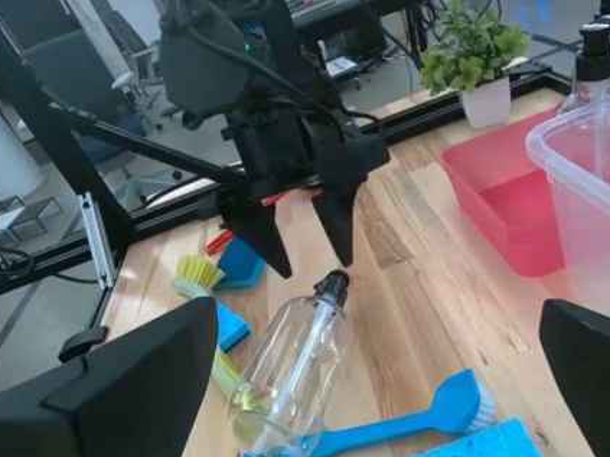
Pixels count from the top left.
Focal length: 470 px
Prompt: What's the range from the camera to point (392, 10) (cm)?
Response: 123.5 centimetres

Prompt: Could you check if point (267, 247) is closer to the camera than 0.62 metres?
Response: yes

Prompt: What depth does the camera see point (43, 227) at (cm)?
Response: 323.7 centimetres

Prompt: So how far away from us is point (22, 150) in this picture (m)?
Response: 3.789 metres

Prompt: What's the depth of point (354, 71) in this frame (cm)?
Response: 355.6 centimetres

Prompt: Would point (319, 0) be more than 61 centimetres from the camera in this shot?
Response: yes

